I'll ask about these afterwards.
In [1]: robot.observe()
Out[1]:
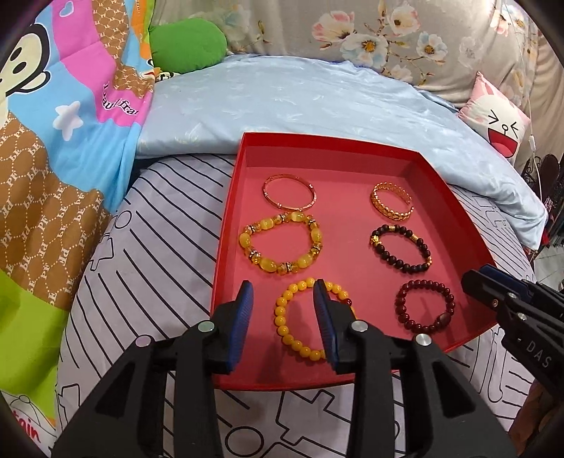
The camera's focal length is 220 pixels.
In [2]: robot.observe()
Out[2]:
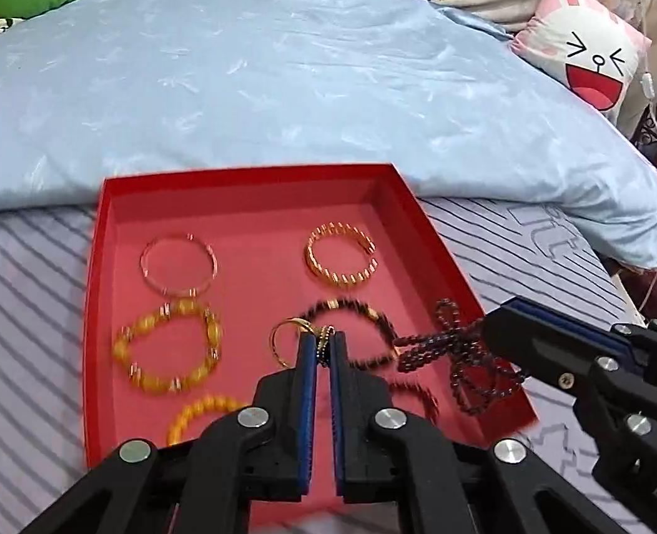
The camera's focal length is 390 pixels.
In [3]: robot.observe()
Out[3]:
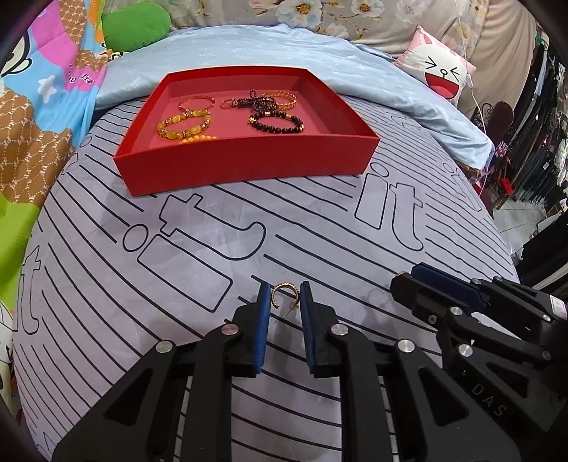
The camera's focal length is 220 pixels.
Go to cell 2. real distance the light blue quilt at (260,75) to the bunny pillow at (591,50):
91.9 centimeters
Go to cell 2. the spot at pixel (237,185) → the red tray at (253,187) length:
1.4 centimeters
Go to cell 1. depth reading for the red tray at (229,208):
15.3 centimeters
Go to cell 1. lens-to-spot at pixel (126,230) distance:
18.5 centimeters
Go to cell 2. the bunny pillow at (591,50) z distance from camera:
72.7 centimeters
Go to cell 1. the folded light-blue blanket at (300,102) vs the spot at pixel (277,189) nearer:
the spot at pixel (277,189)
